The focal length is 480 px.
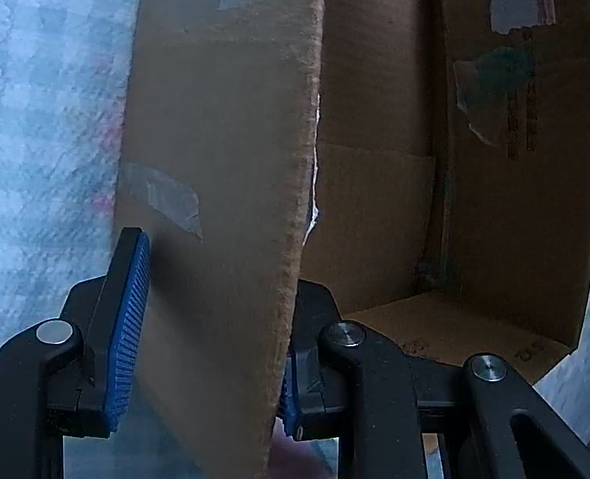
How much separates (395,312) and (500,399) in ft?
0.491

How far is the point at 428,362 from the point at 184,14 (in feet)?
0.332

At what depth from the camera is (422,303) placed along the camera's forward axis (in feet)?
0.754

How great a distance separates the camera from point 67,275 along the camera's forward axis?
0.142 m

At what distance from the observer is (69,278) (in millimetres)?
143

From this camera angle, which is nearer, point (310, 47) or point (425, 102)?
point (310, 47)

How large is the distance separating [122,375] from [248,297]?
0.028 metres

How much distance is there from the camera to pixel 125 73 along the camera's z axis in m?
0.142

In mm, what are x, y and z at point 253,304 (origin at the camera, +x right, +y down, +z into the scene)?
(-7, 12, 89)

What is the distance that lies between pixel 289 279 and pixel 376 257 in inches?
5.67

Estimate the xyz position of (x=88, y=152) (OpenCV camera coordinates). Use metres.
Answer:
(-0.066, -0.027, 0.140)

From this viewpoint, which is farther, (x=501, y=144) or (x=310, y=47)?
(x=501, y=144)

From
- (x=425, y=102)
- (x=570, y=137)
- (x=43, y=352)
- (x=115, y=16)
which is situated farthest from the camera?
(x=425, y=102)

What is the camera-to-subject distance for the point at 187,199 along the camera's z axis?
110 millimetres

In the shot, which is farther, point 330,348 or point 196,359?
point 196,359

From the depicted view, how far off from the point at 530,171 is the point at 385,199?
0.070 meters

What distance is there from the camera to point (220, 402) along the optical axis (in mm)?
99

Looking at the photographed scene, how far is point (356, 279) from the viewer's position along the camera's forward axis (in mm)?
215

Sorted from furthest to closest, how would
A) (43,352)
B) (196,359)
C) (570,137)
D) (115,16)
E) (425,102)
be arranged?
(425,102), (570,137), (115,16), (196,359), (43,352)

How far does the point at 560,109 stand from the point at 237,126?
0.537ft

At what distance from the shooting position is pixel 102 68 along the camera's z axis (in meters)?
0.137

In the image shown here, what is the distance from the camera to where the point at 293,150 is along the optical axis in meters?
0.079

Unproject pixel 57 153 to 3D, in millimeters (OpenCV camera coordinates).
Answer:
(-74, -25, 133)
